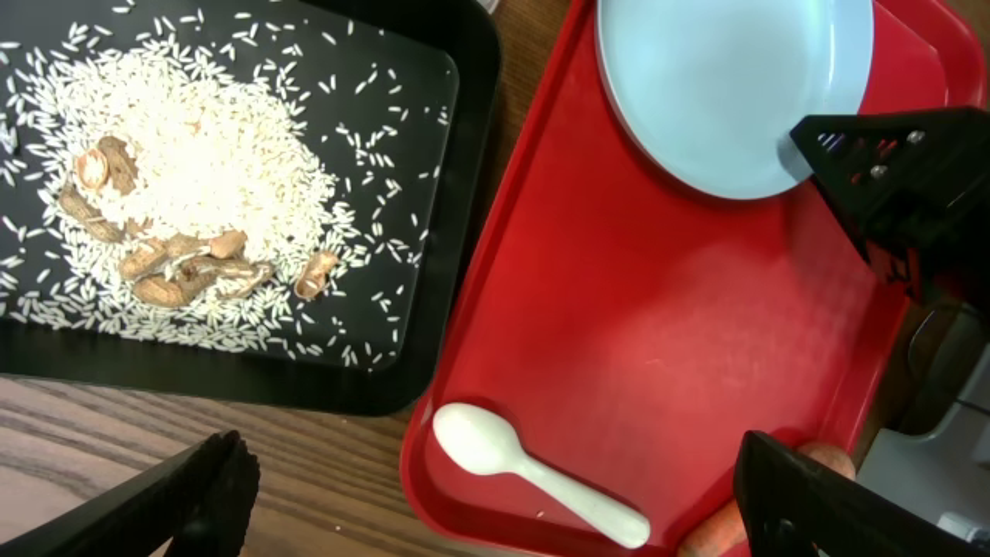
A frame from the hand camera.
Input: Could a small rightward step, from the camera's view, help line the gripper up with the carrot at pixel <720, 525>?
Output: yes
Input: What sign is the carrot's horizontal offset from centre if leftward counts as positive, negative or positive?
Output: negative
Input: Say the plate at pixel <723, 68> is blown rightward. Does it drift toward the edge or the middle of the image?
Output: the edge
